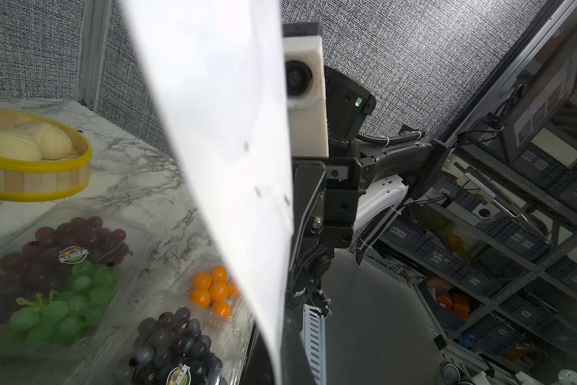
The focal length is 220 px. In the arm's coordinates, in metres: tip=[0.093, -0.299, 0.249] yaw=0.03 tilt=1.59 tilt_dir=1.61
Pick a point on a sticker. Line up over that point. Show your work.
Sticker: at (71, 255)
Spot straight below the gripper: below the picture
Offset right in the picture: about -0.165 m
Offset up in the picture: about 0.127 m
Picture right, in the arm's axes = (cos(yaw), sin(yaw)) = (cos(0.03), sin(0.03)) = (1.000, 0.030)
Picture up, in the arm's axes = (-sin(yaw), cos(yaw)) = (-0.030, 1.000)
Move = offset right * picture right + offset up * picture up = -0.165 * (1.000, 0.030) + 0.127 * (-0.030, 1.000) = (-0.169, 0.122) m
Target = tip + move = (0.093, -0.299) + (-0.169, 0.122) = (-0.076, -0.177) m
Length of the move = sqrt((-0.169)^2 + 0.122^2) = 0.208 m
Already lined up (within 0.02 m)? 0.208 >= 0.02, so no
